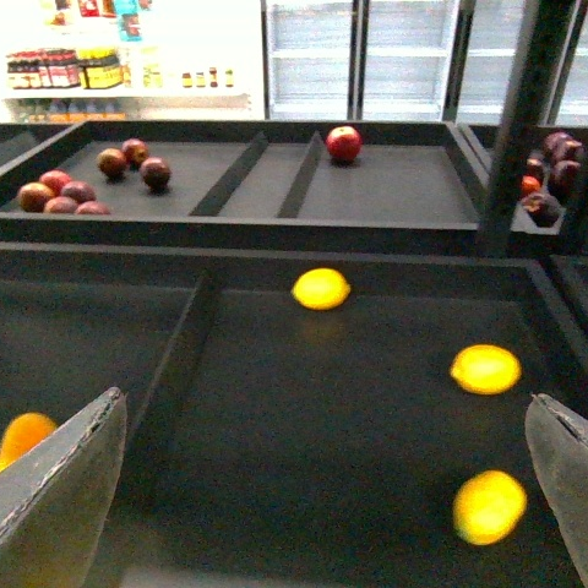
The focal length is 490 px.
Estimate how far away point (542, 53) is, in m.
0.674
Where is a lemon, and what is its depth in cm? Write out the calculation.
Pixel: (483, 368)
Edge pixels: (451, 369), (521, 369)
Apparent size = 521 - 451 = 70 px
Actual size ≈ 9.0 cm
Depth = focal length × actual size / apparent size = 490 × 9.0 / 70 = 63.0 cm
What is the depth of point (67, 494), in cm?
7.7
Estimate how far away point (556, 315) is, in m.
0.726
